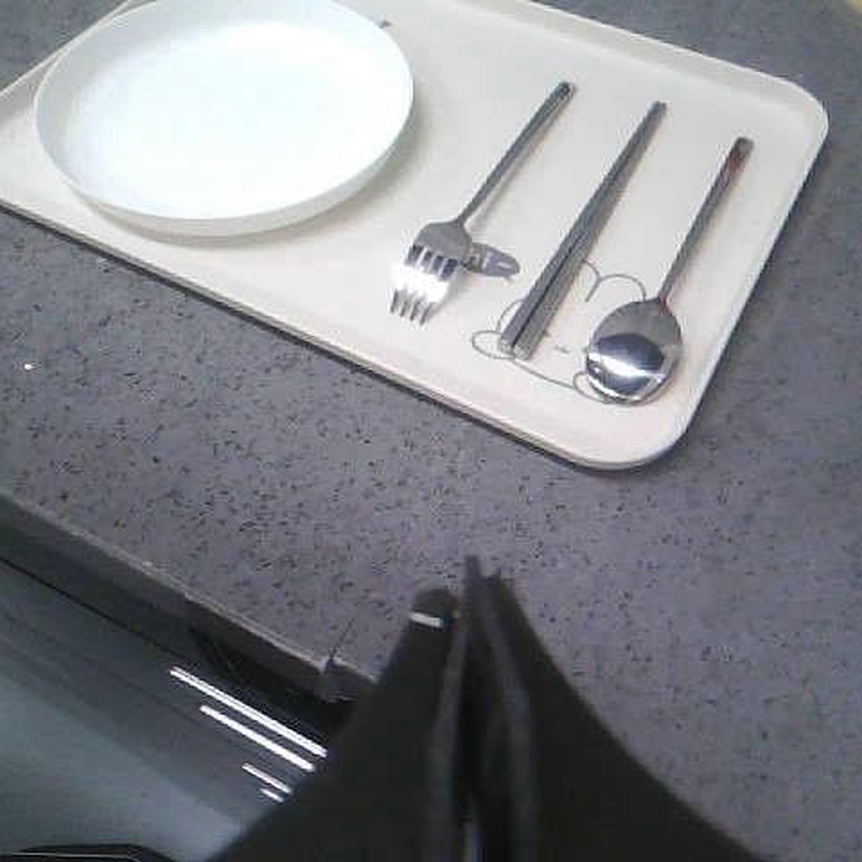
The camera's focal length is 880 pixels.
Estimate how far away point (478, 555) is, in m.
0.324
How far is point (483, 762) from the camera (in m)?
0.087
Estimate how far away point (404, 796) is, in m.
0.069
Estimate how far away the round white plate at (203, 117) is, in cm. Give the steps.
Physical size: about 18.0 cm
Opposite edges: (35, 117), (406, 117)
Apparent size = 406 - 35 = 371 px
Depth = focal length * physical size / apparent size = 880 * 18.0 / 371 = 42.7 cm
